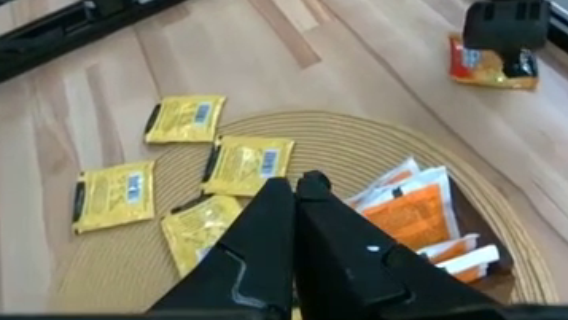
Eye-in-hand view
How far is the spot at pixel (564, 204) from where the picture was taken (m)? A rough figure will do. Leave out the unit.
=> 0.39
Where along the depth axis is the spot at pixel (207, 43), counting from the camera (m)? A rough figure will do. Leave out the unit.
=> 0.58
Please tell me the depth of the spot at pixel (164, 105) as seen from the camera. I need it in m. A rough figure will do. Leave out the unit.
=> 0.52
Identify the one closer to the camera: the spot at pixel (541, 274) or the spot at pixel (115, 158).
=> spot at pixel (541, 274)
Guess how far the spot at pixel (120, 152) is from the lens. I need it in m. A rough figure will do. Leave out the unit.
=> 0.50
